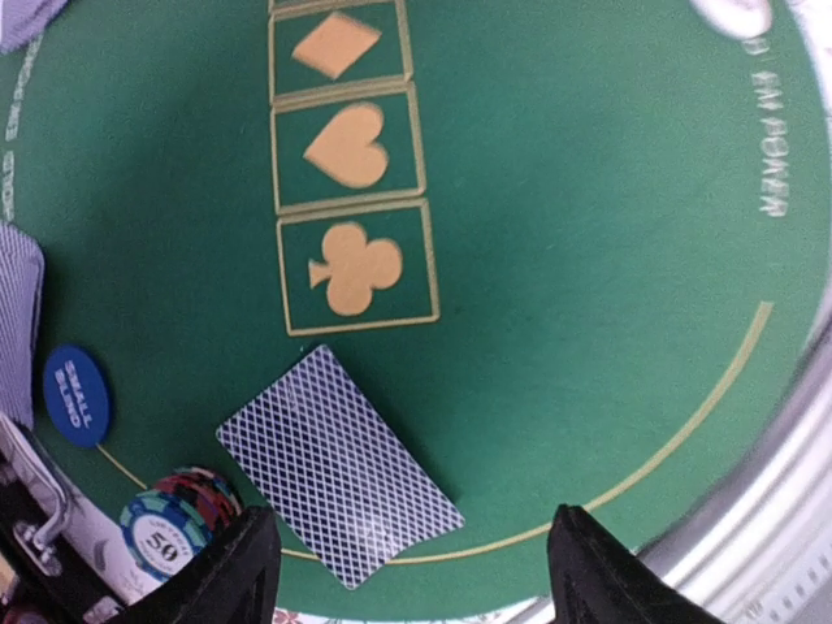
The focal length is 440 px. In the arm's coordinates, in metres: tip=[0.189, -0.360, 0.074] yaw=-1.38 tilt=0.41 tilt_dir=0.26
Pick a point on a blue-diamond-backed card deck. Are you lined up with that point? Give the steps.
Blue-diamond-backed card deck: pixel (310, 441)
Going straight down, the gripper lands at: (419, 440)
Error right in the picture ≈ -0.041 m
Error up in the picture ≈ -0.001 m
Picture right, in the arm's axes = (cos(yaw), sin(yaw)) = (cos(-1.38), sin(-1.38)) = (0.190, -0.982)
Picture up, in the arm's axes = (-sin(yaw), cos(yaw)) = (0.982, 0.190)
Move = error right × picture right + error up × picture up = -0.041 × (0.190, -0.982) + (-0.001) × (0.982, 0.190) = (-0.009, 0.040) m
New position = tip + move = (0.189, -0.360) + (-0.009, 0.040) = (0.180, -0.320) m
Distance to move = √((-0.009)² + 0.040²) = 0.041 m
Lined up (within 0.02 m)? 0.041 ≥ 0.02, so no
